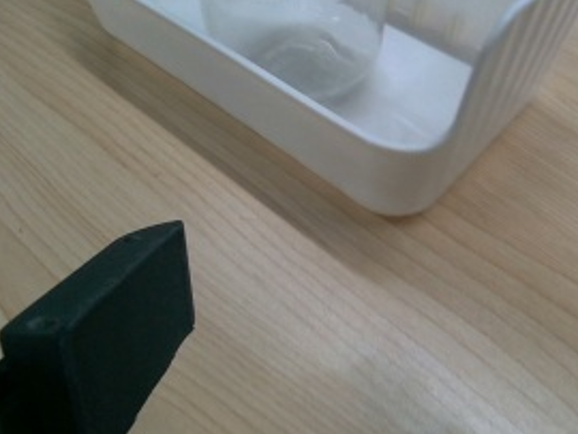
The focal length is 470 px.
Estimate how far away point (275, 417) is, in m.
0.146
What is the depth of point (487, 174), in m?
0.210
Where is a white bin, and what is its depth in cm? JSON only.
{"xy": [482, 9], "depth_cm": 24.0}
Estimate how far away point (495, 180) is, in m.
0.209
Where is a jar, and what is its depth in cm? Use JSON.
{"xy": [294, 9], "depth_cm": 17.0}
